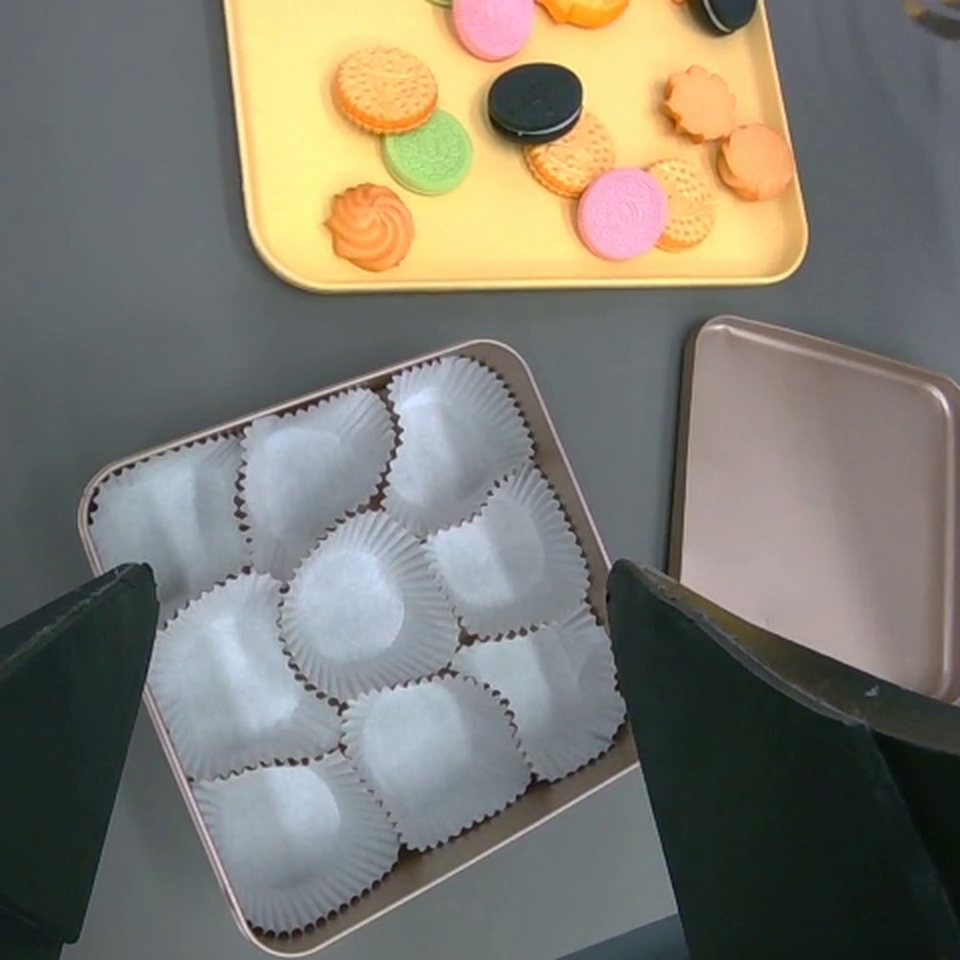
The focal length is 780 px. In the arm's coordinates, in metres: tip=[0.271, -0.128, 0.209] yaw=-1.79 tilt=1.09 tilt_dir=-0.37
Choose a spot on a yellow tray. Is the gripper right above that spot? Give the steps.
Yellow tray: pixel (495, 235)
Where the gripper would land: (266, 610)
Offset right in the picture ≈ 0.107 m
Offset up in the picture ≈ 0.182 m
Picture right, in the arm's axes = (cos(yaw), sin(yaw)) = (cos(-1.79), sin(-1.79)) = (-0.217, -0.976)
Picture up, in the arm's axes = (-sin(yaw), cos(yaw)) = (0.976, -0.217)
Move = offset right · picture right + offset up · picture up = 0.107 · (-0.217, -0.976) + 0.182 · (0.976, -0.217) = (0.154, -0.144) m
Target = tip + move = (0.271, -0.128) + (0.154, -0.144) = (0.425, -0.272) m
Length of the move = √(0.154² + (-0.144)²) = 0.211 m
Lined up (within 0.02 m)? 0.211 ≥ 0.02, so no
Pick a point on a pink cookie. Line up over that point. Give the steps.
Pink cookie: pixel (619, 219)
Where the gripper would land: (266, 610)
Offset right in the picture ≈ 0.168 m
Offset up in the picture ≈ 0.193 m
Picture right, in the arm's axes = (cos(yaw), sin(yaw)) = (cos(-1.79), sin(-1.79)) = (-0.217, -0.976)
Picture up, in the arm's axes = (-sin(yaw), cos(yaw)) = (0.976, -0.217)
Move = offset right · picture right + offset up · picture up = 0.168 · (-0.217, -0.976) + 0.193 · (0.976, -0.217) = (0.152, -0.206) m
Target = tip + move = (0.271, -0.128) + (0.152, -0.206) = (0.423, -0.334) m
Length of the move = √(0.152² + (-0.206)²) = 0.256 m
Already lined up (within 0.02 m)? 0.256 ≥ 0.02, so no
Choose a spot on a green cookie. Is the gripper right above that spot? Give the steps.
Green cookie: pixel (429, 159)
Where the gripper would land: (266, 610)
Offset right in the picture ≈ 0.070 m
Offset up in the picture ≈ 0.210 m
Picture right, in the arm's axes = (cos(yaw), sin(yaw)) = (cos(-1.79), sin(-1.79)) = (-0.217, -0.976)
Picture up, in the arm's axes = (-sin(yaw), cos(yaw)) = (0.976, -0.217)
Move = offset right · picture right + offset up · picture up = 0.070 · (-0.217, -0.976) + 0.210 · (0.976, -0.217) = (0.190, -0.114) m
Target = tip + move = (0.271, -0.128) + (0.190, -0.114) = (0.461, -0.242) m
Length of the move = √(0.190² + (-0.114)²) = 0.222 m
Lined up (within 0.02 m)? 0.222 ≥ 0.02, so no
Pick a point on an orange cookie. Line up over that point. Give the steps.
Orange cookie: pixel (385, 89)
Where the gripper would land: (266, 610)
Offset right in the picture ≈ 0.046 m
Offset up in the picture ≈ 0.237 m
Picture right, in the arm's axes = (cos(yaw), sin(yaw)) = (cos(-1.79), sin(-1.79)) = (-0.217, -0.976)
Picture up, in the arm's axes = (-sin(yaw), cos(yaw)) = (0.976, -0.217)
Move = offset right · picture right + offset up · picture up = 0.046 · (-0.217, -0.976) + 0.237 · (0.976, -0.217) = (0.221, -0.096) m
Target = tip + move = (0.271, -0.128) + (0.221, -0.096) = (0.492, -0.224) m
Length of the move = √(0.221² + (-0.096)²) = 0.241 m
Already lined up (within 0.02 m)? 0.241 ≥ 0.02, so no
